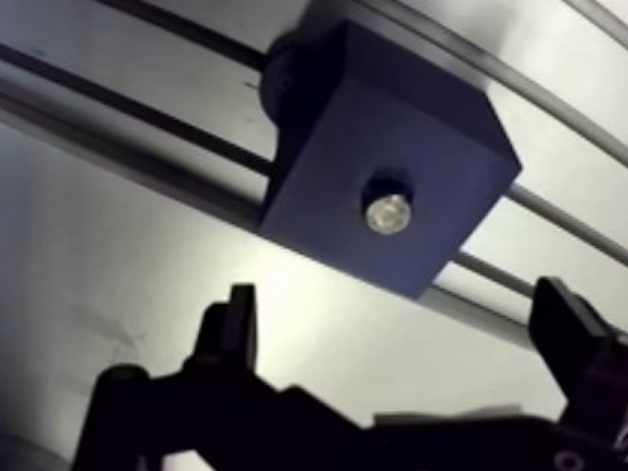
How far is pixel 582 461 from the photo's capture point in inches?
3.19

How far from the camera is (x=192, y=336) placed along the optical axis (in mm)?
350

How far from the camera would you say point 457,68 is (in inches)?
9.83

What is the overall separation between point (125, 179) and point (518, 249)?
0.214 metres

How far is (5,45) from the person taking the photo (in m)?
0.256

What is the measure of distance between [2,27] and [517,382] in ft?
1.228

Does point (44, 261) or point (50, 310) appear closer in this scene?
point (44, 261)

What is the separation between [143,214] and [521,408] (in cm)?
28.4

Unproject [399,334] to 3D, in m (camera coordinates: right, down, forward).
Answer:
(0.051, 0.059, 0.340)

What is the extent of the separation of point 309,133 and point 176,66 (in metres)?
0.095

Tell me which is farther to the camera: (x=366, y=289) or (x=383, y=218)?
(x=366, y=289)

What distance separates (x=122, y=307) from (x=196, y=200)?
9.6cm

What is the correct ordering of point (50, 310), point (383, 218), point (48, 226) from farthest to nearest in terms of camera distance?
point (50, 310), point (48, 226), point (383, 218)

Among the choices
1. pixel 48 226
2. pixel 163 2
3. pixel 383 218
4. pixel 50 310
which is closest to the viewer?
pixel 383 218

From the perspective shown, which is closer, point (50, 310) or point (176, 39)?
point (176, 39)

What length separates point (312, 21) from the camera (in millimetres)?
241

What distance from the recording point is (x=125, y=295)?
0.333 metres

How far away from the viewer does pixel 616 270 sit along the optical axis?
12.38 inches

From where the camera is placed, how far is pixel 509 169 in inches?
7.93

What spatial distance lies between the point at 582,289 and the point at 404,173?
18.5 cm

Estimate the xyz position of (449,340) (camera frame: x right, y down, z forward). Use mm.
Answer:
(82, 64, 340)

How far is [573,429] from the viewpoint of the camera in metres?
0.090

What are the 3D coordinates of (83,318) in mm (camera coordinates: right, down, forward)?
(-147, 54, 348)
